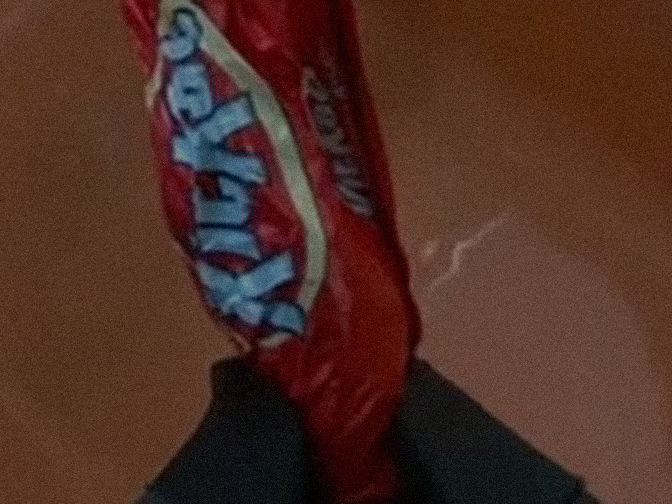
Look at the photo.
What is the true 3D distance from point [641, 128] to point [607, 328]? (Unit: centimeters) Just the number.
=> 3.8
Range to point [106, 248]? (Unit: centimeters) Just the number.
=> 20.3
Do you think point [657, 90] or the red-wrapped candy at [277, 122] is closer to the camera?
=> red-wrapped candy at [277, 122]
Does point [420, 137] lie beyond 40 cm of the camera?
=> No
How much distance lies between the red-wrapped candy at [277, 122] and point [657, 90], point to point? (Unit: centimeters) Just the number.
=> 11.3
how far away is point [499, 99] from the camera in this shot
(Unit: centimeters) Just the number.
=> 21.2
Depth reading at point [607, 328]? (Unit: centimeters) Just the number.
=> 20.1
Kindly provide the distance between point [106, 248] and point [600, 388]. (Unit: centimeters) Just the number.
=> 9.9
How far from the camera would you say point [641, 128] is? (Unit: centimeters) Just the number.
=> 19.7
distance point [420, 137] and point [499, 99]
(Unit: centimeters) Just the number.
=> 1.8
